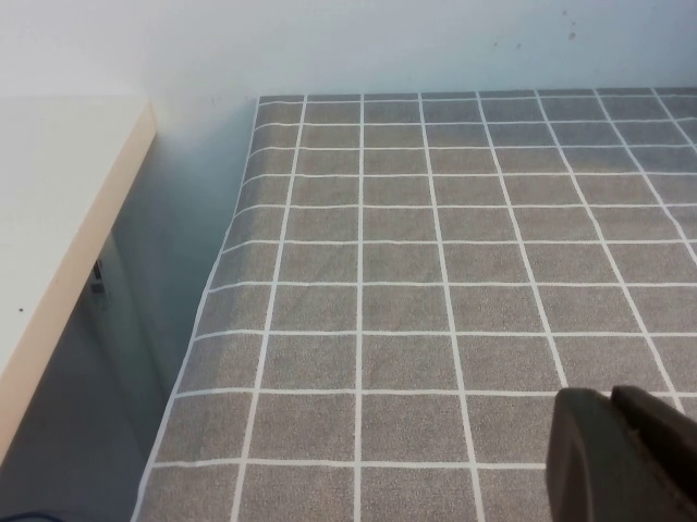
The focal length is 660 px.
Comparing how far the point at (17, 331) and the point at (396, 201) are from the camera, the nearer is the point at (17, 331).
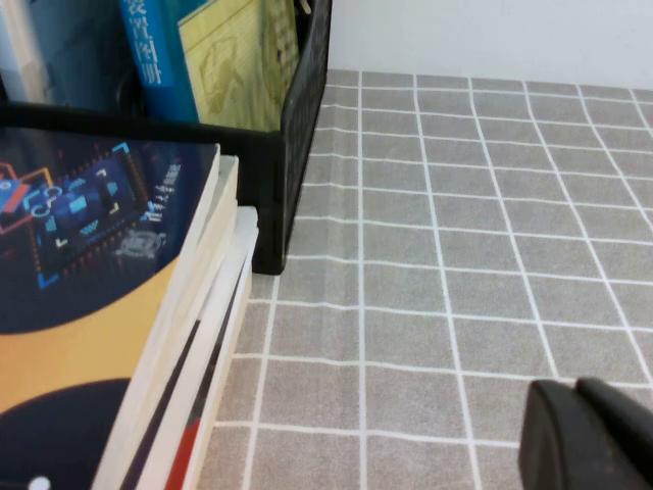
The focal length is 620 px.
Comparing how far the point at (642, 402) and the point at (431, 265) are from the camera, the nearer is the point at (642, 402).
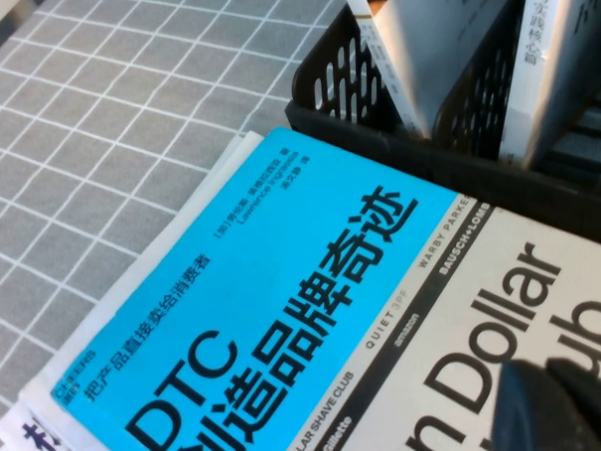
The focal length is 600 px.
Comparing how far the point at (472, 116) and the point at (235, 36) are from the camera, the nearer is the point at (472, 116).
